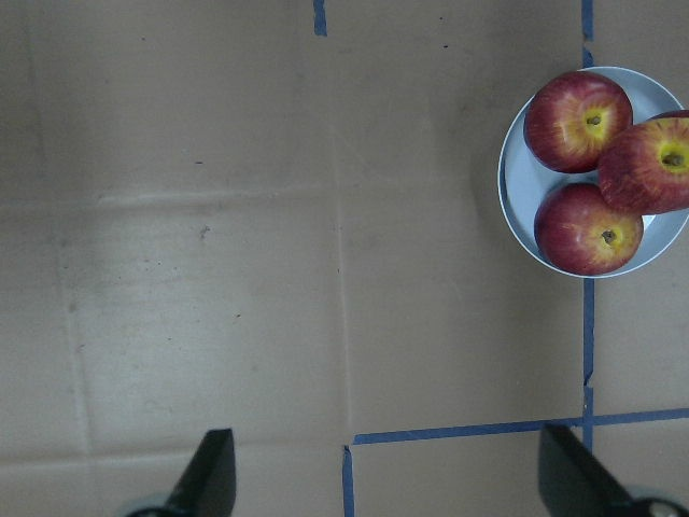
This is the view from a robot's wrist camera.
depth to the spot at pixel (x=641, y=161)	13.3 inches
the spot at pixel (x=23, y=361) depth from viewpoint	18.1 inches
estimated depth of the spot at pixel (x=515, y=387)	19.1 inches
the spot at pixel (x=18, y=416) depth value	18.4 inches
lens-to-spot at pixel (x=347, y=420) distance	19.0 inches
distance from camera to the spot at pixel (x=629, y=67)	17.8 inches
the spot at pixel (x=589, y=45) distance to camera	17.6 inches
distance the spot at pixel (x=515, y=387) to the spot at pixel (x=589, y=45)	12.7 inches
